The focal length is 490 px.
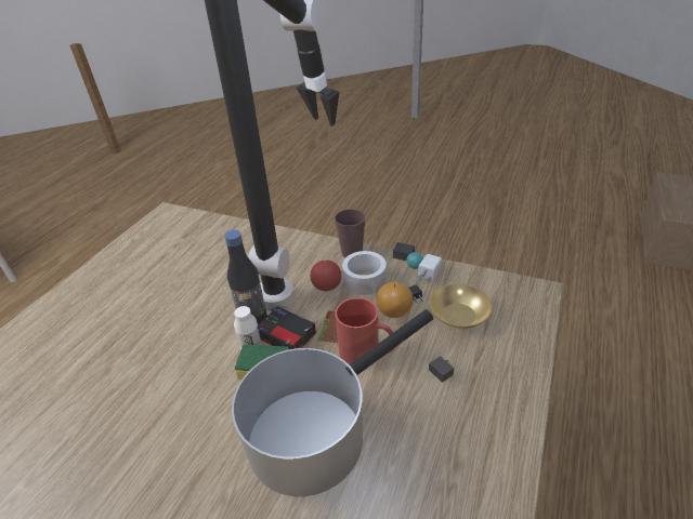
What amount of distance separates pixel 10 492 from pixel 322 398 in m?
0.516

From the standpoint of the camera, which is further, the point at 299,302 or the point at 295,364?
the point at 299,302

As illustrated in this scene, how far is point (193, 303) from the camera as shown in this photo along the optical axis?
1.104 metres

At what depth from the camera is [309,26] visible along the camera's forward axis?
101.0cm

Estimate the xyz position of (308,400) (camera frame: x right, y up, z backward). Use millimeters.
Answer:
(-69, -254, -878)

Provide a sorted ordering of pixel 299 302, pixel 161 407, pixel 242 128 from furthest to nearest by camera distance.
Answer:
pixel 299 302 → pixel 161 407 → pixel 242 128

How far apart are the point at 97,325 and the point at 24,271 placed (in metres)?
1.578

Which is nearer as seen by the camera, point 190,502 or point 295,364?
point 190,502

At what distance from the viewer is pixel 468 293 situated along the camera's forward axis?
104.8 centimetres

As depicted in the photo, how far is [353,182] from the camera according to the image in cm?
278.9

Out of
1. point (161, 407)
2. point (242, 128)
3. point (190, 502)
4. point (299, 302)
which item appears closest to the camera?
point (190, 502)

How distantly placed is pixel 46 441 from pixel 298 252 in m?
0.646

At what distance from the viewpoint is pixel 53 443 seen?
2.766 ft

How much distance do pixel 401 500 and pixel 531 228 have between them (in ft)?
6.126

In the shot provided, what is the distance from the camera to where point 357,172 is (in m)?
2.875

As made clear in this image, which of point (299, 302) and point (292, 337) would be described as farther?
point (299, 302)

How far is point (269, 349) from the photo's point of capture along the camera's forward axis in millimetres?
937

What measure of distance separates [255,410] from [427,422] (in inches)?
11.62

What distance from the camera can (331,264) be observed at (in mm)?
1084

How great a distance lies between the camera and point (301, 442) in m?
0.814

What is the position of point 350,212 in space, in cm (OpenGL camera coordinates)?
(0.9, 11.4, -118.0)

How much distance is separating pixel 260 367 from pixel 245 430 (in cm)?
10.5

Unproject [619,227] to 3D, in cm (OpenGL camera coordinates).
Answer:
(129.0, 15.1, -230.9)
